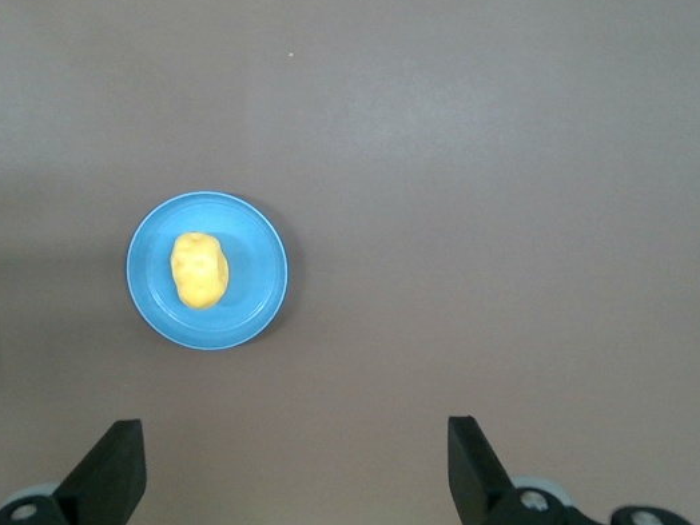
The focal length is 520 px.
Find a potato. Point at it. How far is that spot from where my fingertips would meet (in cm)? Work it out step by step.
Where the fingertips would meet: pixel (296, 426), depth ~ 16.4 cm
Potato: pixel (197, 269), depth ~ 60.1 cm
Ahead = object depth - fingertip depth = 60.1 - 16.4 = 43.7 cm
Right of the fingertips ~ -14.4 cm
Down from the fingertips ~ -2.4 cm
Distance = sqrt(ahead**2 + right**2 + down**2) = sqrt(43.7**2 + (-14.4)**2 + (-2.4)**2) = 46.1 cm
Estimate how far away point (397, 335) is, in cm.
66.8
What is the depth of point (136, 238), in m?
0.635
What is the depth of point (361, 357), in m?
0.671
